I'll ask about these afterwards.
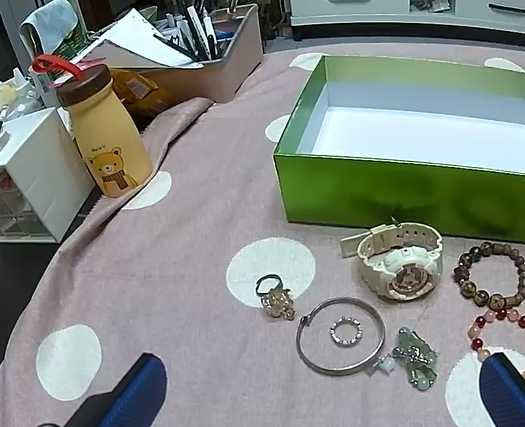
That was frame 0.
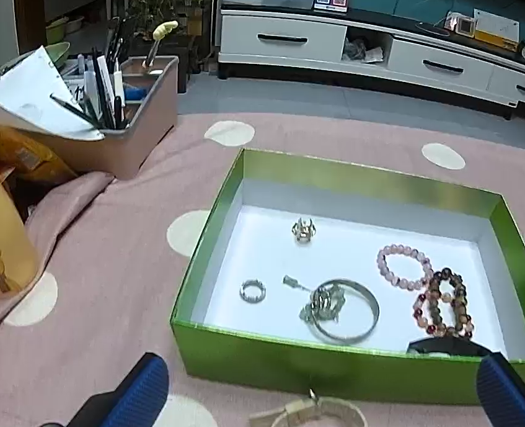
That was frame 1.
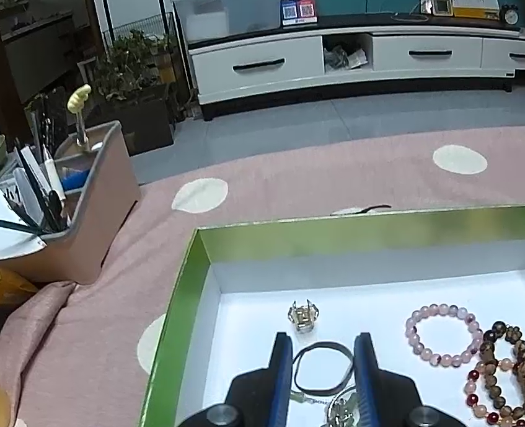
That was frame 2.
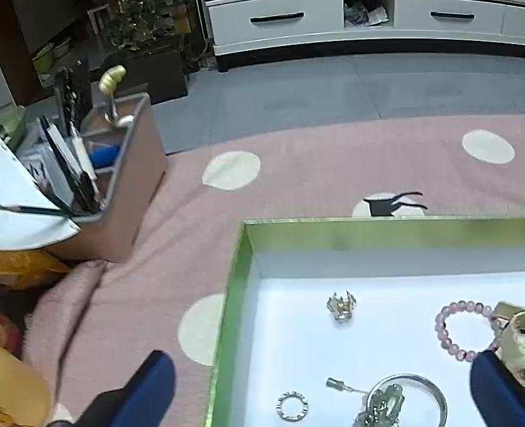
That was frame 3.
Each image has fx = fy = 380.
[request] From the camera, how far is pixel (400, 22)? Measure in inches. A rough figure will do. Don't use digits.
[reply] sixty-one inches
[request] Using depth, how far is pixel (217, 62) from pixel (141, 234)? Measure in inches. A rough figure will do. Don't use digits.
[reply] sixty-one inches
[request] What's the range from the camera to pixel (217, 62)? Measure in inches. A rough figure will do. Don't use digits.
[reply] sixty-nine inches
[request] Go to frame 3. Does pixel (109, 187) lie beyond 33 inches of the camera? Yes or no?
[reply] no
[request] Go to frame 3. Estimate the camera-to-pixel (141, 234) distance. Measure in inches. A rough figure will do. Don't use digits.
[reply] sixteen inches
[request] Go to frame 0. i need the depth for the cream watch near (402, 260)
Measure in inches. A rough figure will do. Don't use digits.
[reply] nine inches
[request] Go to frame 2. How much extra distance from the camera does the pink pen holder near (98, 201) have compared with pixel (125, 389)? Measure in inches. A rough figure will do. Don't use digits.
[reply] five inches
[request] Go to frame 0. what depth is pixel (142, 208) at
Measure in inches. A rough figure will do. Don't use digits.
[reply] fifteen inches
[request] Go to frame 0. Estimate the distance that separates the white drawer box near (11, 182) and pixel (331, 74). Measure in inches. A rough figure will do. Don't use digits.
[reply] fifteen inches
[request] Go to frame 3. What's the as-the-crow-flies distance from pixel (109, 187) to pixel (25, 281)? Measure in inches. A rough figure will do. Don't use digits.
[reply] five inches
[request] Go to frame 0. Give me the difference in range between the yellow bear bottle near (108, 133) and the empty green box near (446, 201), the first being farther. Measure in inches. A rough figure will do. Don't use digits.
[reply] four inches
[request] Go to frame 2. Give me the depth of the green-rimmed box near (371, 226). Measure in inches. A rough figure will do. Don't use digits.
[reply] ten inches
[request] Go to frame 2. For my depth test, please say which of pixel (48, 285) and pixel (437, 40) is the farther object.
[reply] pixel (437, 40)
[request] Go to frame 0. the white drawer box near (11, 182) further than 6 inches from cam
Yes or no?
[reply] yes
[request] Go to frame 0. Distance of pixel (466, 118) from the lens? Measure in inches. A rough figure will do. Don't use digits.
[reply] sixteen inches
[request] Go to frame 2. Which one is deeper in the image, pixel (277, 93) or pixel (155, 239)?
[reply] pixel (277, 93)
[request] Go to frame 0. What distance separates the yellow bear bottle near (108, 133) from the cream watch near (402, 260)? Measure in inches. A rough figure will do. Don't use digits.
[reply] twelve inches
